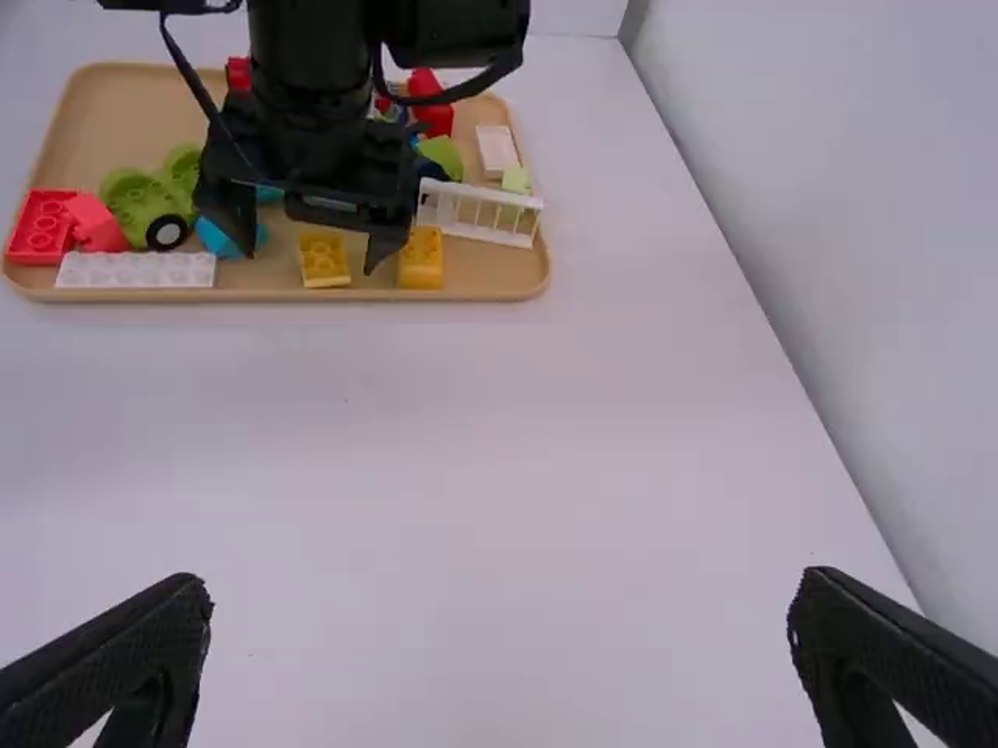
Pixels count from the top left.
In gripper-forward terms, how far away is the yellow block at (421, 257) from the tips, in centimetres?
approximately 37.4 centimetres
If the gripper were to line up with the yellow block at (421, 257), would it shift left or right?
left
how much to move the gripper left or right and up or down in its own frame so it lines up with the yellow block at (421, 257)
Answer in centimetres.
left by 6.1 centimetres; down by 4.2 centimetres
